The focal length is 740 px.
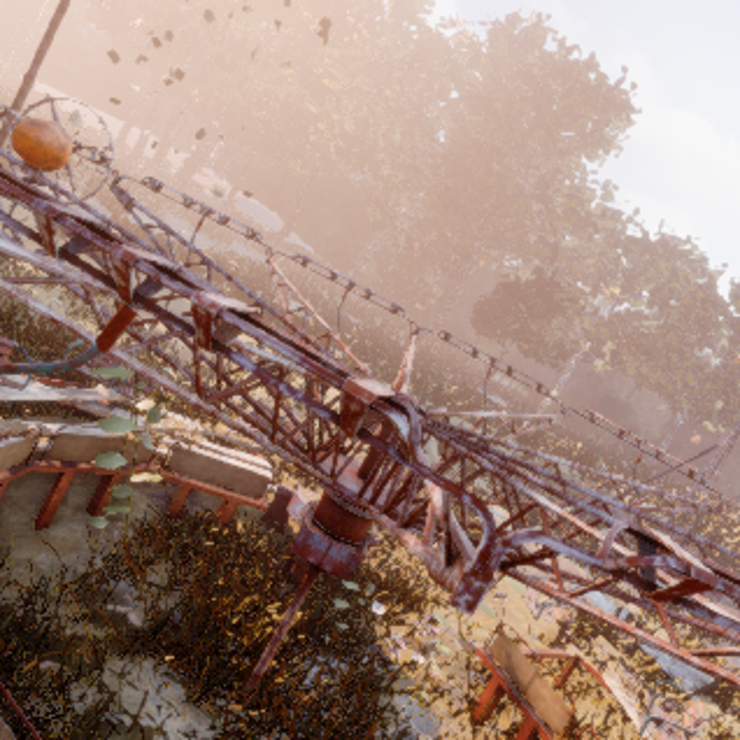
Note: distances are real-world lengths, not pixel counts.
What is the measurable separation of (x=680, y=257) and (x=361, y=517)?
225ft

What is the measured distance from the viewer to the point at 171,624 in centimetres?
805

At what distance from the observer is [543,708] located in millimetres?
8678

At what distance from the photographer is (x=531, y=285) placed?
49995mm

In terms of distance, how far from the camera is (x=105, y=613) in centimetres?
760

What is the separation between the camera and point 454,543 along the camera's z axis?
87.8 inches

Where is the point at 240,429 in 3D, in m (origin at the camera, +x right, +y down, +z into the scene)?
(-0.88, 0.40, 5.11)

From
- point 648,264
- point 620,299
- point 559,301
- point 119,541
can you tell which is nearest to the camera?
point 119,541

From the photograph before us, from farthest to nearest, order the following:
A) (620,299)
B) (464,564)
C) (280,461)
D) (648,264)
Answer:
(620,299)
(648,264)
(280,461)
(464,564)

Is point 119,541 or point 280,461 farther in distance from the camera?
point 280,461

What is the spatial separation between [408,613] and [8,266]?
1130cm

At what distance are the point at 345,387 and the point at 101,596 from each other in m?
7.24

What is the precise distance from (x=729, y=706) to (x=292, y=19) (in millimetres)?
57743

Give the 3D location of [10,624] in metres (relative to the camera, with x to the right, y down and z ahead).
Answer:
(-3.37, 2.39, 7.08)

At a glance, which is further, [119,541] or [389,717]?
[119,541]

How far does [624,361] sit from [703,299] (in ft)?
31.8

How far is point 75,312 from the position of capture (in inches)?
632

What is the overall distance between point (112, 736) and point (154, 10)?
55.5 metres

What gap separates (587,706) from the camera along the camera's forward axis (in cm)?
1154

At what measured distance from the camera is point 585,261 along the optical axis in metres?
65.4

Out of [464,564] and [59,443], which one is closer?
[464,564]

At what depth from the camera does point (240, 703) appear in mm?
7038

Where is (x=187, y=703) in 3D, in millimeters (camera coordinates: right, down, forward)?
(-1670, 3056, 6911)
